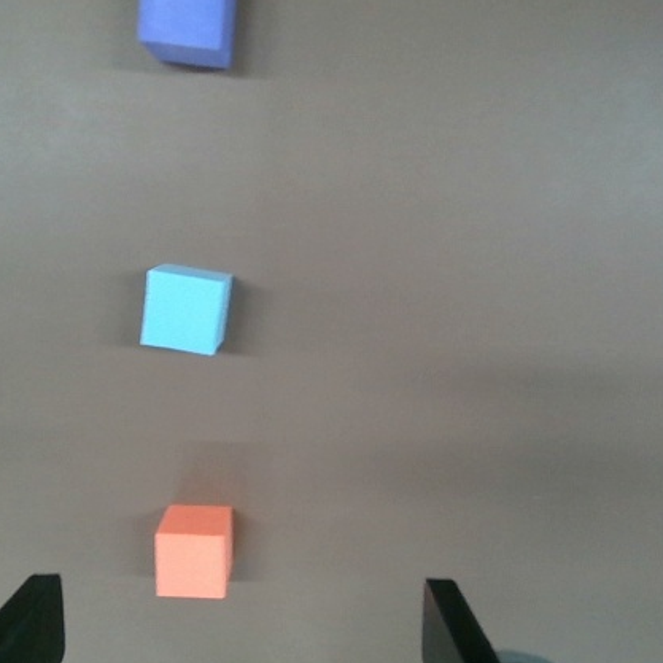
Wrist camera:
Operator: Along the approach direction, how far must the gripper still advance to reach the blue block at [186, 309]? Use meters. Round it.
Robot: I'd say 0.33m.
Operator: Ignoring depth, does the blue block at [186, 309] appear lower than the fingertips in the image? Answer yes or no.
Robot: No.
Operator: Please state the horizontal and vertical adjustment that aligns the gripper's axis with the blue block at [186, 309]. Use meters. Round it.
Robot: It's 0.07m to the left and 0.07m up in the gripper's frame.
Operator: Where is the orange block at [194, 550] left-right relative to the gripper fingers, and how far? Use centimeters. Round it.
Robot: Something like 7cm to the left.
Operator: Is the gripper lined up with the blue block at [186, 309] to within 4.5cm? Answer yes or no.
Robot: No
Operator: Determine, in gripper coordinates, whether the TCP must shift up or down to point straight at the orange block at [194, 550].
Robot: You'd move down.
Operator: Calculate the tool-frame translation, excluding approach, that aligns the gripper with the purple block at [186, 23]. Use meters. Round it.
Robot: Move 0.06m to the left and 0.27m up.
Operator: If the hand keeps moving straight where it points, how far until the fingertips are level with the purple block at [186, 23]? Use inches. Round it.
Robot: Roughly 12in ahead of the tips.
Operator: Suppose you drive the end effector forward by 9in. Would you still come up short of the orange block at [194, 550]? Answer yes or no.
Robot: Yes
